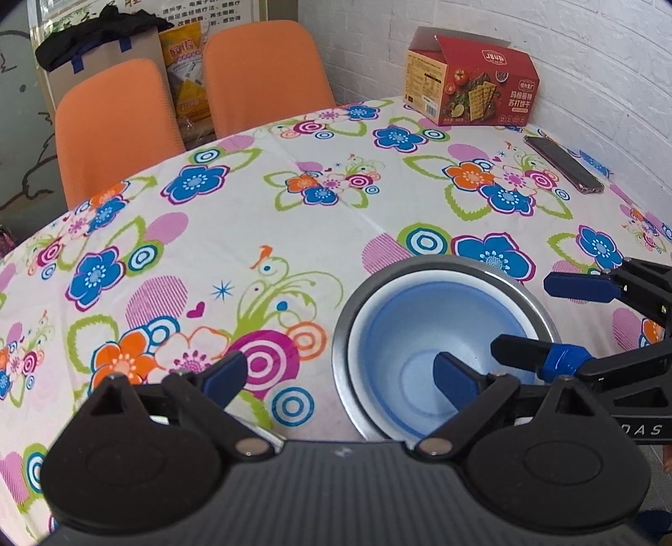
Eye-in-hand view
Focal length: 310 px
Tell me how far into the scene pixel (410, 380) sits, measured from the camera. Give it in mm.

I'd say 194 mm.

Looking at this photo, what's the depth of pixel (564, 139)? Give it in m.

Roughly 0.457 m.

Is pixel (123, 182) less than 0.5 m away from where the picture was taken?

Yes

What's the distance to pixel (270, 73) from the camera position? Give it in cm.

Looks like 73.7 cm.

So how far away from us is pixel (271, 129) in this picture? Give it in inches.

Somewhere near 16.9 in.

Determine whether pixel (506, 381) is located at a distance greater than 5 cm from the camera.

Yes

